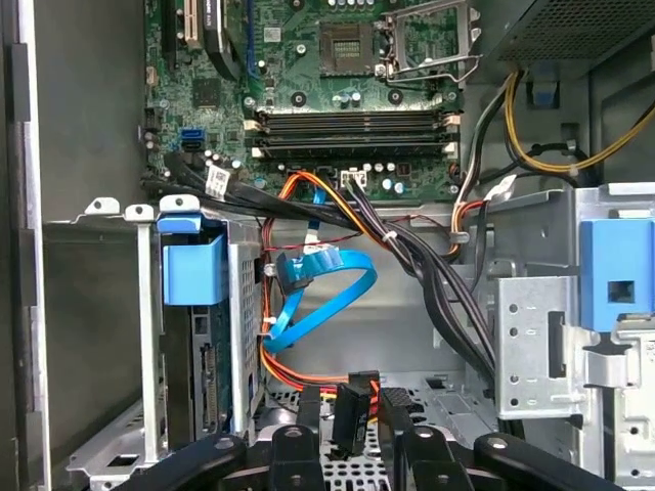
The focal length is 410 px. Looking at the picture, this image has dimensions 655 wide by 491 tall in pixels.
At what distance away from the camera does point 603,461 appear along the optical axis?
0.173 metres

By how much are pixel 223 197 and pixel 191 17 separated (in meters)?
0.154

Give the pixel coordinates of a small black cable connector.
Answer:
[350, 407]

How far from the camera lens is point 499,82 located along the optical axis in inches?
12.54

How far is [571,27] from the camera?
24.1 cm

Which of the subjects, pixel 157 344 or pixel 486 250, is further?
pixel 486 250

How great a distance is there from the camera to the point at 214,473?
0.100 meters

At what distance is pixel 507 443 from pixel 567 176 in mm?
219

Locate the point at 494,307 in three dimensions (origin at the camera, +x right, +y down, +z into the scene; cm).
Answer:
(7.3, 2.5, 17.4)

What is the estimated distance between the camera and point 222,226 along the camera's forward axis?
7.51 inches

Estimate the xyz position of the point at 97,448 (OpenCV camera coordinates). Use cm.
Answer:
(-11.2, 9.8, 19.8)

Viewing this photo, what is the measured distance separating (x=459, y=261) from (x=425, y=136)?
0.319ft

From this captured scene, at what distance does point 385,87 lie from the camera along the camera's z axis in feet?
1.031

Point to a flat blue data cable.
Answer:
(317, 282)

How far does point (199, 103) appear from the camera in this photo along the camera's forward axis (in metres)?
0.315

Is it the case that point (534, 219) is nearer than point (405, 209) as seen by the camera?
Yes

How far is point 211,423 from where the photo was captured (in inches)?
7.23

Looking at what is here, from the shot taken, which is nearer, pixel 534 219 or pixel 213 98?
pixel 534 219

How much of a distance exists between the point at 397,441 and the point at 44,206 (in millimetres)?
167
